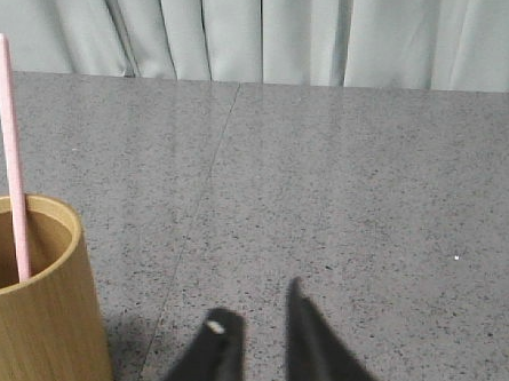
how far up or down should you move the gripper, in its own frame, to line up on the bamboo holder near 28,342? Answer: down 3.8 in
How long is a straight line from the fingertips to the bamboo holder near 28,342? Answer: 8.0 in
